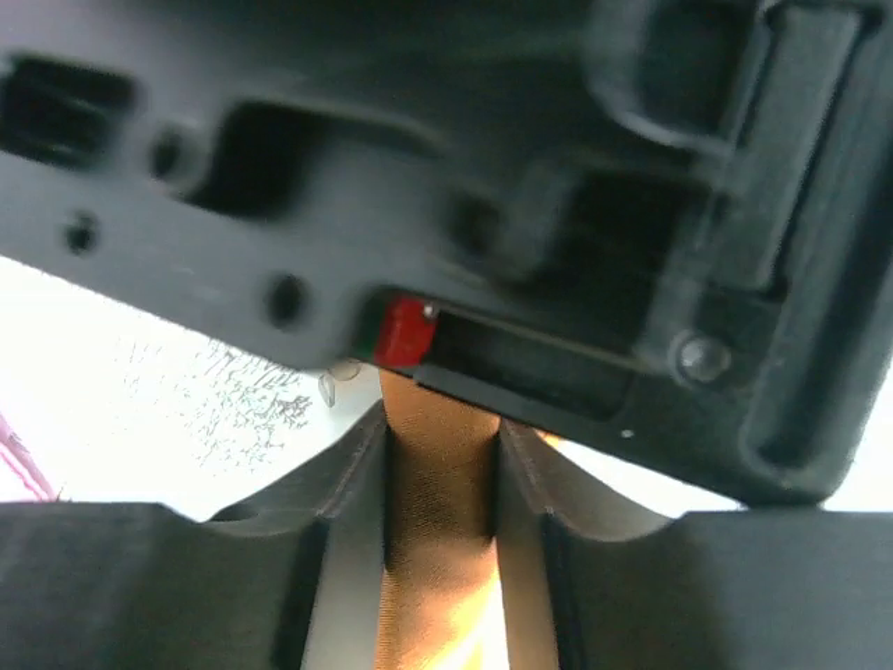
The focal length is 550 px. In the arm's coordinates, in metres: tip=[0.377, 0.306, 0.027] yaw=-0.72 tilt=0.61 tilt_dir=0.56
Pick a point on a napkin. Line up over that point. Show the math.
Napkin: pixel (440, 475)
Spot straight below the gripper: (441, 411)
Gap right in the picture ≈ -0.006 m
Gap up in the picture ≈ -0.002 m
Picture right, in the arm's axes = (cos(yaw), sin(yaw)) = (cos(-0.72), sin(-0.72)) = (0.752, -0.659)
Picture up, in the arm's axes = (-sin(yaw), cos(yaw)) = (0.659, 0.752)
Move = gap right * picture right + gap up * picture up = -0.006 * (0.752, -0.659) + (-0.002) * (0.659, 0.752) = (-0.006, 0.002) m
Goal = tip + move = (0.377, 0.306) + (-0.006, 0.002) = (0.371, 0.308) m
Length of the move = sqrt((-0.006)^2 + 0.002^2) = 0.006 m
Lined up before moving (within 0.02 m)? 0.006 < 0.02, so yes
